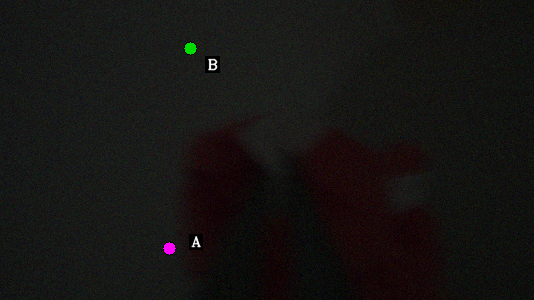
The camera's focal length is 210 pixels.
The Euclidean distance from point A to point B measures 34 centimeters.
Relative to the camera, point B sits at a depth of 33 centimeters.
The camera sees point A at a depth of 35 centimeters.
